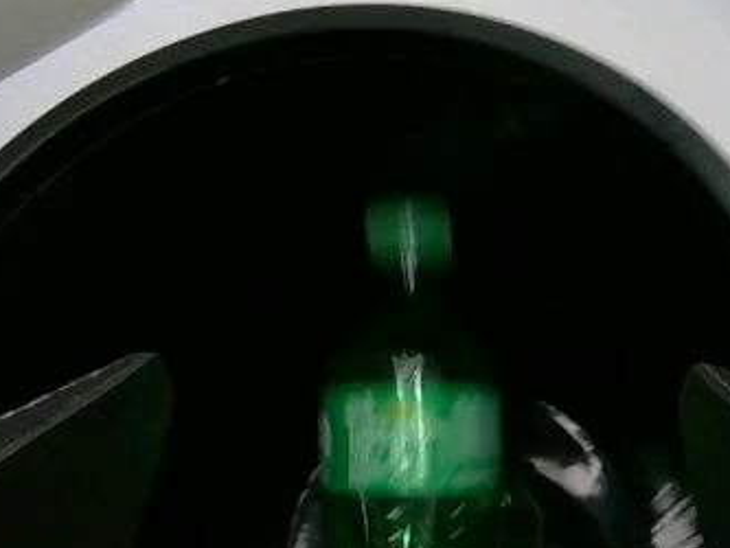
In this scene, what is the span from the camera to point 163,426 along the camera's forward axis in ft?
0.506

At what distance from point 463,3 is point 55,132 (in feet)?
1.263

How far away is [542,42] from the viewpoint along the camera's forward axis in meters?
0.224

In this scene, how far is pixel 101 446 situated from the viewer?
127mm

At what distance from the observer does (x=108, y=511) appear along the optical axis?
129 mm

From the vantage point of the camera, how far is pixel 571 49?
0.727ft

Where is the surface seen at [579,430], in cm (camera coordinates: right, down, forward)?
(10.2, 7.5, 39.9)

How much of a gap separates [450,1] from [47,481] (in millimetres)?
523

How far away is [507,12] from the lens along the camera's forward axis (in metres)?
0.565

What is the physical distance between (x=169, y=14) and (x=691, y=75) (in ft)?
1.207

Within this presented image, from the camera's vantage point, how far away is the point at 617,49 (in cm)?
53.1

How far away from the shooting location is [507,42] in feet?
0.739

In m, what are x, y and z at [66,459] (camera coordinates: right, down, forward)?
(-0.039, 0.024, 0.117)

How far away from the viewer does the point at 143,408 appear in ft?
0.470

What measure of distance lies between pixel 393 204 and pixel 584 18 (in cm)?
30.8

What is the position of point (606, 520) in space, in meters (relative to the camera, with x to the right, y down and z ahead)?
(0.112, 0.114, 0.386)

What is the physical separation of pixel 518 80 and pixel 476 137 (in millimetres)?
35
